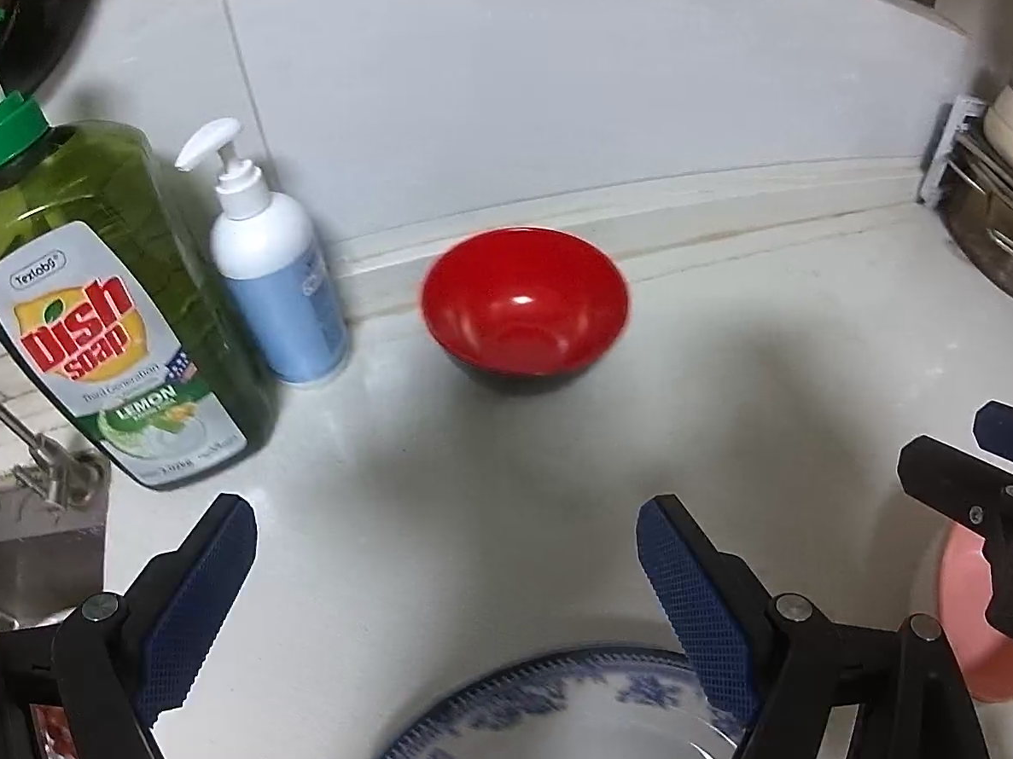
- Tap the soap bottle at <112, 298> on its side farthest from the white bottle at <278, 281>. Does it scoot right or left as the camera sees it?
= right
- Suppose the robot spins its wrist half a turn around the camera's viewing axis. Would the soap bottle at <112, 298> then appear right or left of the white bottle at <278, 281>?
= right
